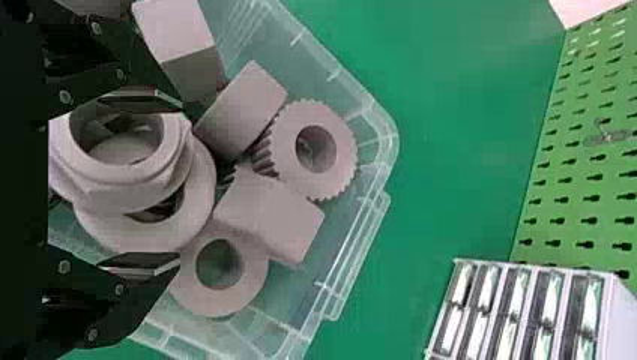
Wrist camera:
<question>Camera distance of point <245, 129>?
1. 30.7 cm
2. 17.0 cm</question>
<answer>1</answer>
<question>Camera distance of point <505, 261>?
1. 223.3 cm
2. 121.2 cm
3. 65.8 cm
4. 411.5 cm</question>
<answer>3</answer>
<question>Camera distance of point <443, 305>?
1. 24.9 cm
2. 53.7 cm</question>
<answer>2</answer>
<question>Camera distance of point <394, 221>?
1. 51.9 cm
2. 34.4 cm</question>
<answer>1</answer>
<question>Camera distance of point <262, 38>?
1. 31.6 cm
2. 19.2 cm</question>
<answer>1</answer>
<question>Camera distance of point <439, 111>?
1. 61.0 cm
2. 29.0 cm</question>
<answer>1</answer>
